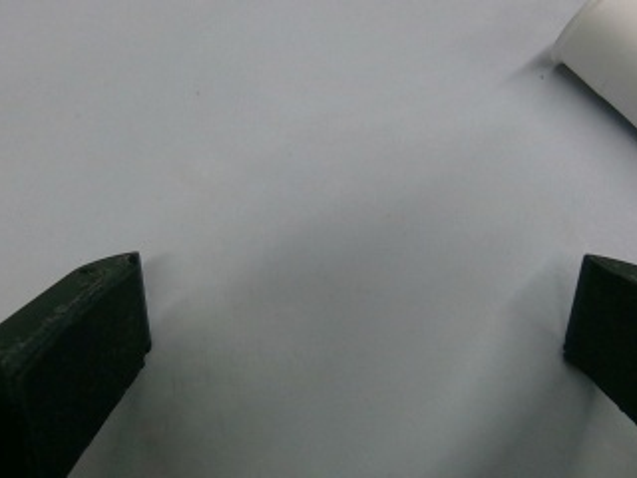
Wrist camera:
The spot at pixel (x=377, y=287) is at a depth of 10.2 cm.
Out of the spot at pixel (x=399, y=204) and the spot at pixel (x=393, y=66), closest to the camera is the spot at pixel (x=399, y=204).
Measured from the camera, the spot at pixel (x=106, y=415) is 7.1 cm away.
